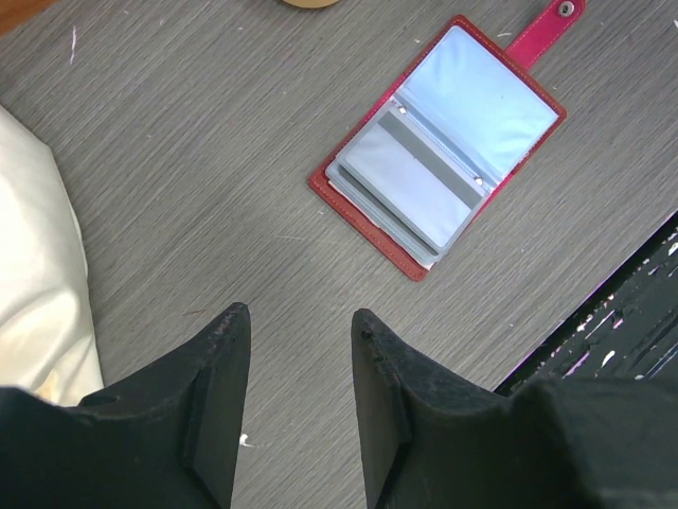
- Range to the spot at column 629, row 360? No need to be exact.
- The camera is 34cm from the spot at column 629, row 360.
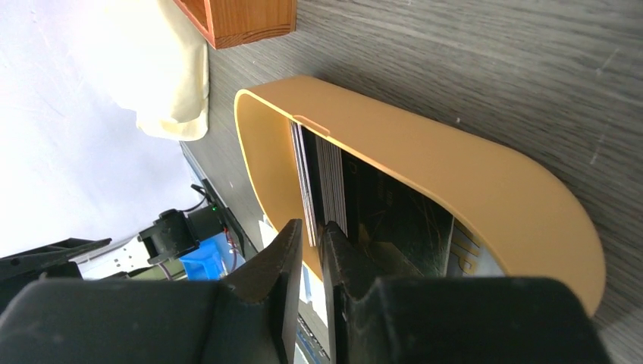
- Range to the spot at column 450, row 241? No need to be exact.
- The camera is 12cm from the spot at column 450, row 241.
